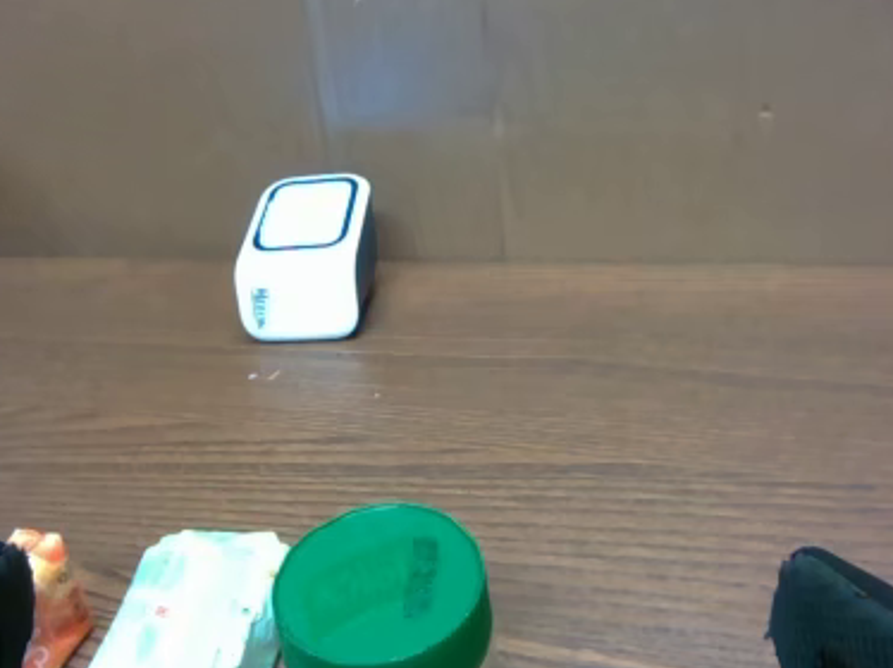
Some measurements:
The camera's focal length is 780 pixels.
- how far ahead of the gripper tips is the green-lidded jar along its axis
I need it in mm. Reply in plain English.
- Close to 96 millimetres.
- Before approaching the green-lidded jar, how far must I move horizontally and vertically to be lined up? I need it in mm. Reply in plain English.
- Move the gripper 7 millimetres to the left and 104 millimetres down.
